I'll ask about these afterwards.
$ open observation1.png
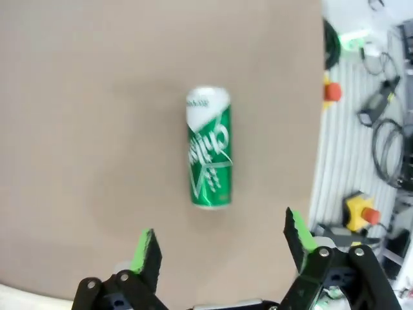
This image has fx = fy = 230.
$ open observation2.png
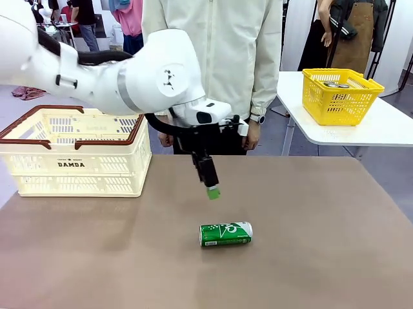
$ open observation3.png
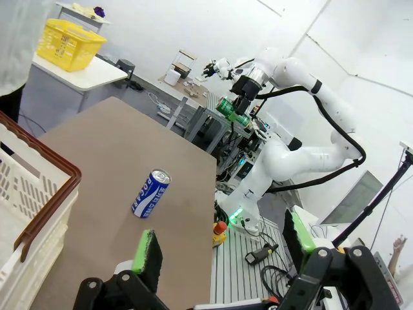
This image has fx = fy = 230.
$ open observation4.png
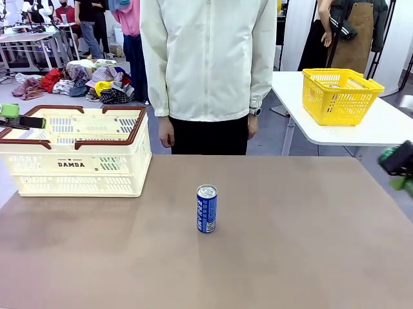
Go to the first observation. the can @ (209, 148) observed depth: 25.2 centimeters.
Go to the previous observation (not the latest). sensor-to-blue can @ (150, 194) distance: 53.1 centimeters.
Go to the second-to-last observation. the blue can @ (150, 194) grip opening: 4.7 centimeters.
